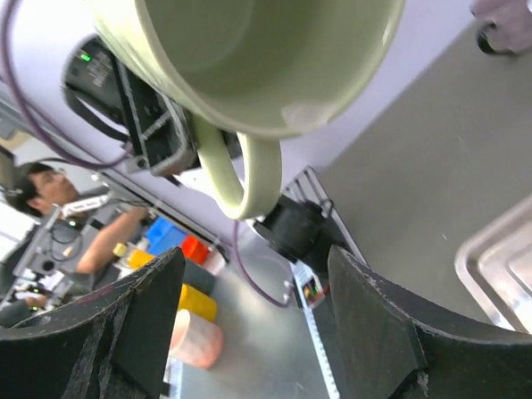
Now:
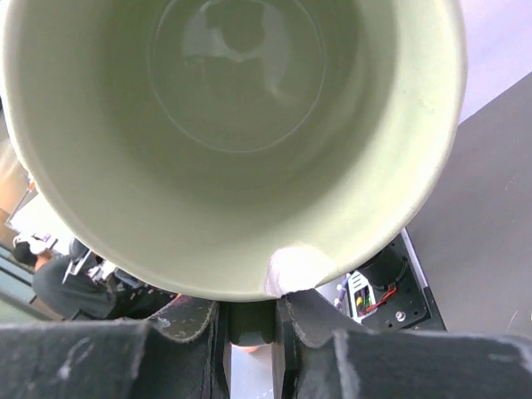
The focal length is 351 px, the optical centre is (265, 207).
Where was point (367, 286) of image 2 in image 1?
[312, 277]
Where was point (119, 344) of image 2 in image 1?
on the gripper
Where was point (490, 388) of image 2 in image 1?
on the gripper
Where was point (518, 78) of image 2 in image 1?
[415, 76]
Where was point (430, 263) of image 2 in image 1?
[366, 243]
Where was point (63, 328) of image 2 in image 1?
on the gripper
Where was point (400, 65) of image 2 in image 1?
out of view
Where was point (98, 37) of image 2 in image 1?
out of view
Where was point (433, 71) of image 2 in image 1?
out of view
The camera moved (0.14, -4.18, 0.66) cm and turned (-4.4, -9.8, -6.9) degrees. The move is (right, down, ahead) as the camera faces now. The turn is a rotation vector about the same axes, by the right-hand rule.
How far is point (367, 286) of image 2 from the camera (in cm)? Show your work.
In image 1: (312, 277)
Lens distortion: small
Corrected for the turn = (312, 277) rotated by (4.4, 9.8, 6.9) degrees = (367, 260)
Disparity in y = 260 - 286 = -26 px
Pixels from centre = 260 - 207 = 53 px
Depth = (focal length * move down - pixels from centre * move ahead) / disparity = (351 * (-4.18) - 53 * 0.66) / (-26) = (-1467.18 - 34.98) / (-26) = -1502.16 / (-26) = 57.8 cm
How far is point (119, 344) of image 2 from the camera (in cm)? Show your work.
In image 1: it moves with the camera, so can't triangulate
Depth by eye: about 3.3 cm
